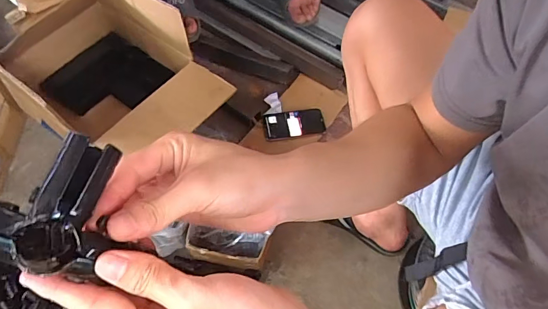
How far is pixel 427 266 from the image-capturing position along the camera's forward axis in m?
0.58

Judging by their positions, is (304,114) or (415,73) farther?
(304,114)

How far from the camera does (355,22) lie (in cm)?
54.3

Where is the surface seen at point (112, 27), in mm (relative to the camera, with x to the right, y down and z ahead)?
(-421, -331, 1017)

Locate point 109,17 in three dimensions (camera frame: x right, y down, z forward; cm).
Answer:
(-41.5, -34.4, 98.0)

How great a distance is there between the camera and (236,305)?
0.711 feet

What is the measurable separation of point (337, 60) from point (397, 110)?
1.955ft

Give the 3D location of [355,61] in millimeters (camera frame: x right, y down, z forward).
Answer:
(119, -135, 568)

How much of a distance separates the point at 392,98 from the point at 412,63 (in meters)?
0.05

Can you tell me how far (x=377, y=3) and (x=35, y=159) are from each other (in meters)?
0.82

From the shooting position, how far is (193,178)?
10.00 inches

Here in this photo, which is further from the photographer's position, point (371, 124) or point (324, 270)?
point (324, 270)

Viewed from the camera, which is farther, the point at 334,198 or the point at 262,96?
the point at 262,96

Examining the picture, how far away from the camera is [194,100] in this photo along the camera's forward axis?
77.4 cm

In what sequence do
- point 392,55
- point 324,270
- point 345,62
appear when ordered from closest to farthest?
1. point 392,55
2. point 345,62
3. point 324,270

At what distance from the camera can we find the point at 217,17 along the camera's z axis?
3.509 feet

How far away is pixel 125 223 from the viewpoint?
0.23 m

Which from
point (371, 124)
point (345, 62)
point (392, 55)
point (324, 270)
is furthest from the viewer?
point (324, 270)

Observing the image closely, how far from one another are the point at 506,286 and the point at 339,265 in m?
0.44

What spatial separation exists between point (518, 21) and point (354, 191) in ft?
0.59

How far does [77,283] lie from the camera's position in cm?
22.9

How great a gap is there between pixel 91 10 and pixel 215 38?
0.30 metres

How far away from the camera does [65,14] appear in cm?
90.3
